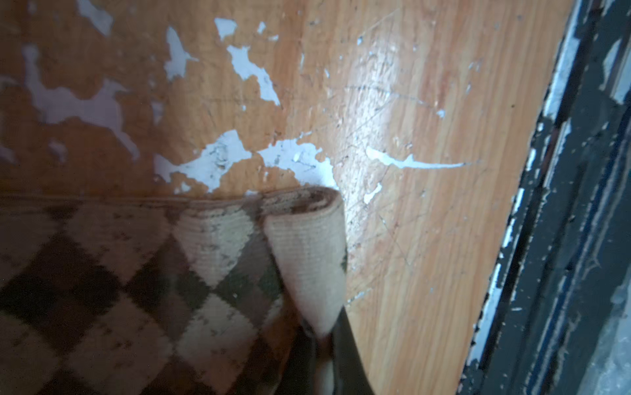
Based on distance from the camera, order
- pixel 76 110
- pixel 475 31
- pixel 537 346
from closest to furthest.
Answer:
pixel 76 110 → pixel 475 31 → pixel 537 346

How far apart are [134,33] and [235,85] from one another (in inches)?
1.24

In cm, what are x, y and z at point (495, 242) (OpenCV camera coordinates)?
(9.5, 2.7, 12.0)

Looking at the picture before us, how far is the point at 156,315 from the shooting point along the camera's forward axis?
0.079m

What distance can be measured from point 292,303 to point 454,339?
0.341 ft

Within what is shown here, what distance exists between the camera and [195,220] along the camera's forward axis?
74 mm

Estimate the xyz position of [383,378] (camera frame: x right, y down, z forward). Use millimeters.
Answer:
(34, 96, 121)

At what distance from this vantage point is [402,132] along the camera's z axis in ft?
0.313

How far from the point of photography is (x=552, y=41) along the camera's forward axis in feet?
0.342

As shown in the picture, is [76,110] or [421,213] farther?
[421,213]

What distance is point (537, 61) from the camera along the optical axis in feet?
0.342

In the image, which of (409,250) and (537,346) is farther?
(537,346)

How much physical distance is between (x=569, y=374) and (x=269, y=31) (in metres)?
0.281

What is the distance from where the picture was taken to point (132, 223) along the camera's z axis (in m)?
0.073

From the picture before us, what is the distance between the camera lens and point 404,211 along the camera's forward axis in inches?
4.06

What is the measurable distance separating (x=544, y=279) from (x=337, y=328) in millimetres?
151

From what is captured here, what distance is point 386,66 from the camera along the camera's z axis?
3.48 inches

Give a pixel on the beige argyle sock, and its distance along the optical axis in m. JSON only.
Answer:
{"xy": [119, 273], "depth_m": 0.074}
